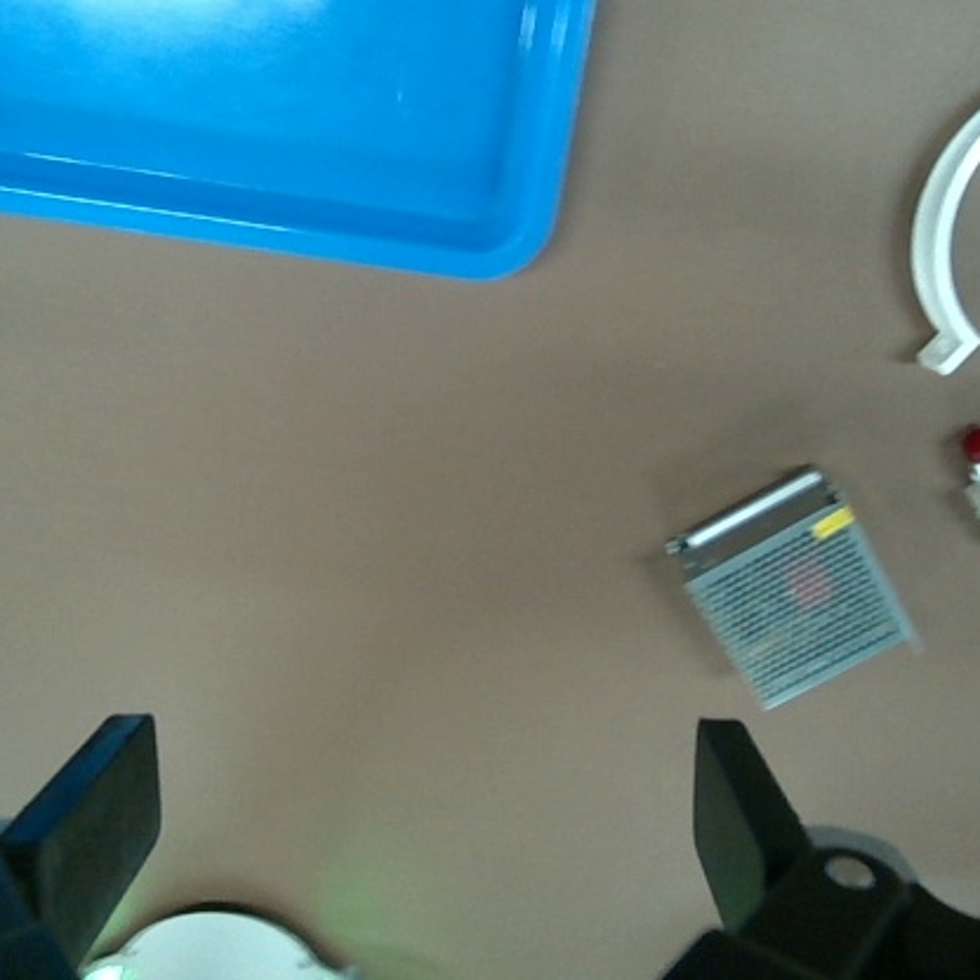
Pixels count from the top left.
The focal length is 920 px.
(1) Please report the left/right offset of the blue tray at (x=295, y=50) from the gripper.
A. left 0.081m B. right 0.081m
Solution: A. left 0.081m
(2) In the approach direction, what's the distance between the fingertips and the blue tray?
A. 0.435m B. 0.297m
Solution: B. 0.297m
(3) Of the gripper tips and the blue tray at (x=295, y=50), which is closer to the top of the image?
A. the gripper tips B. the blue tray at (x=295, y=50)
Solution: B. the blue tray at (x=295, y=50)
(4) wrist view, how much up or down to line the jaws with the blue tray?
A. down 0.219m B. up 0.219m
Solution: B. up 0.219m
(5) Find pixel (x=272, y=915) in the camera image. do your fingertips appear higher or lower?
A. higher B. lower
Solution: A. higher
